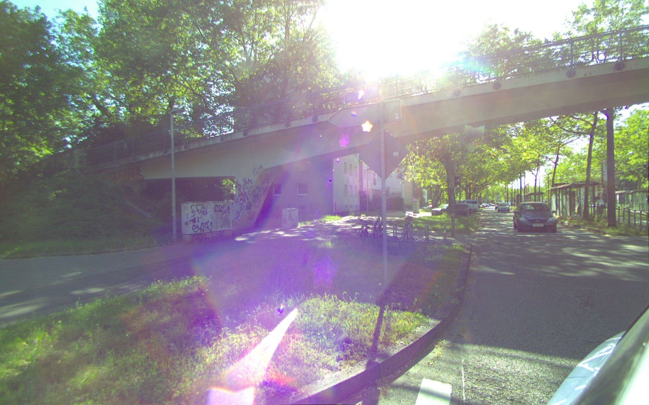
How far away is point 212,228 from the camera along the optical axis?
500 inches

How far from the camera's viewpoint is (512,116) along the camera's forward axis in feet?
41.2

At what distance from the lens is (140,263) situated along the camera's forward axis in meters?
8.33

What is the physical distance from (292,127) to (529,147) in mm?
31978

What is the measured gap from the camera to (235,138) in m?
15.1

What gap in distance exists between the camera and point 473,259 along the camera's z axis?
30.3ft

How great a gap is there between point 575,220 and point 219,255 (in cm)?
2311

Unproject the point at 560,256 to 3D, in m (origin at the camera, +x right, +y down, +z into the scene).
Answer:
(6.72, 1.57, 9.39)

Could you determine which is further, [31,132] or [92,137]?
[92,137]

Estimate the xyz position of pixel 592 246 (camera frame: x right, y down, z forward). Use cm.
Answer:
(908, 155, 1121)

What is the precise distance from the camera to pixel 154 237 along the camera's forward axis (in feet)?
39.4

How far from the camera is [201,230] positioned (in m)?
12.2

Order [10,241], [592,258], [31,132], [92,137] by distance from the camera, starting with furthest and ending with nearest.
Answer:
[92,137] > [31,132] > [10,241] > [592,258]

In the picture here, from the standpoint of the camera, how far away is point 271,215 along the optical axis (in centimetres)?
2447

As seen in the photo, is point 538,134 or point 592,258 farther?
point 538,134

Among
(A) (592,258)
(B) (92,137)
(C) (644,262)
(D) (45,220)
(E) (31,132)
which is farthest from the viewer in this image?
(B) (92,137)

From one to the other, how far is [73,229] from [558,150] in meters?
43.3

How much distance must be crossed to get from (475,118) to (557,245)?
5239 mm

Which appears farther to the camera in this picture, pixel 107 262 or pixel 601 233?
pixel 601 233

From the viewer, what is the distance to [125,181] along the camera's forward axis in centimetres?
1986

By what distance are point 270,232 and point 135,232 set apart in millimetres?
5552

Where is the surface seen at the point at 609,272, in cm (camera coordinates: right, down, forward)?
(617, 152, 716)

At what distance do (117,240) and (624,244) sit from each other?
56.0 feet
